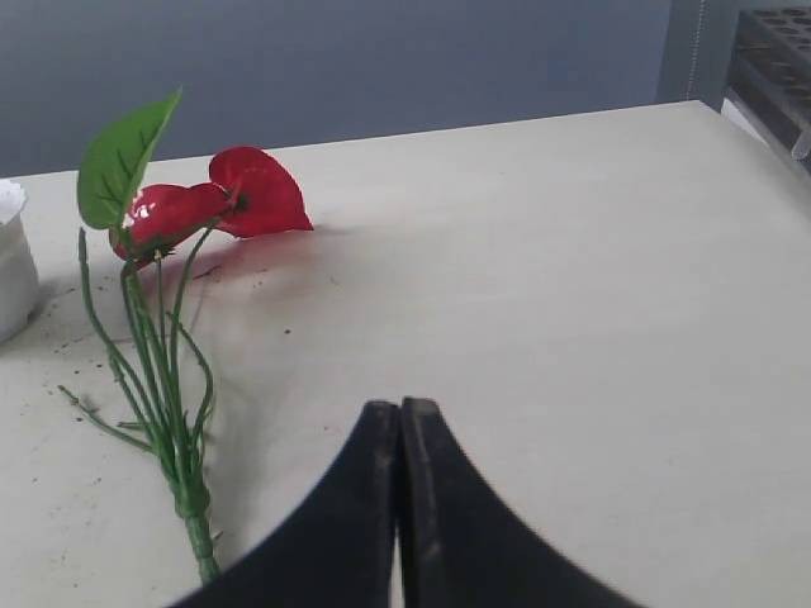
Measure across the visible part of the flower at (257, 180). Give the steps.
Actual size ≈ 7.4 cm
Edge pixels: (254, 147), (264, 233)
Size in the image = sqrt((264 - 254)^2 + (233 - 147)^2) = 87 px
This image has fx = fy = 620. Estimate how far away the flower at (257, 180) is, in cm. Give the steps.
Distance from the camera = focal length * actual size / size in the image = 620 * 7.4 / 87 = 52.7 cm
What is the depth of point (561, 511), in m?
0.312
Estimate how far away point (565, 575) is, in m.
0.064
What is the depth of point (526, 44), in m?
0.912
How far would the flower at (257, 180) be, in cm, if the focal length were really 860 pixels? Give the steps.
Distance from the camera = focal length * actual size / size in the image = 860 * 7.4 / 87 = 73.1 cm
